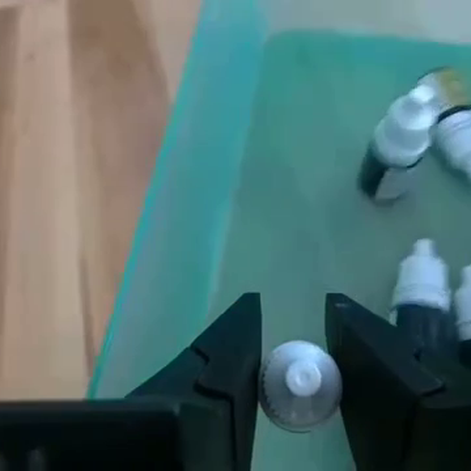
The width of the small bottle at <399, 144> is 18 mm.
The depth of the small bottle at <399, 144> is 143 mm.
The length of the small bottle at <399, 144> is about 46 mm.
